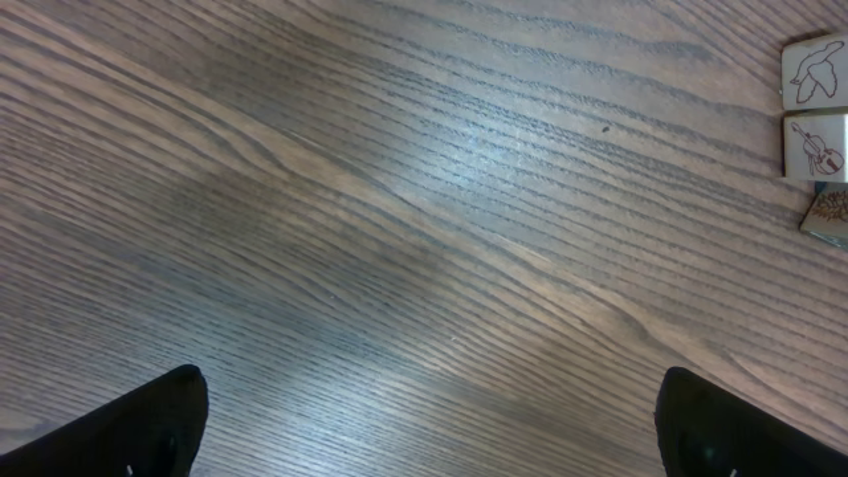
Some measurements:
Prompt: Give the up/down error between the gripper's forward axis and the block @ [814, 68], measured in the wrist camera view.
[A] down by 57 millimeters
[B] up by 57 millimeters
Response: B

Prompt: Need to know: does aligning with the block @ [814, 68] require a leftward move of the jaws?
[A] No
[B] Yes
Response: A

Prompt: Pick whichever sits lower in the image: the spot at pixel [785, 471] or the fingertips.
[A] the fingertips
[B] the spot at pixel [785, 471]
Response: B

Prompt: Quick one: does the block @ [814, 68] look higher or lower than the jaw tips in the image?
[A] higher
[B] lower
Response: A

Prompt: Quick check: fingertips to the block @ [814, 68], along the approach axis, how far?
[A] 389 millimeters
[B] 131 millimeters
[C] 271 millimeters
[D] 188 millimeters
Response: B

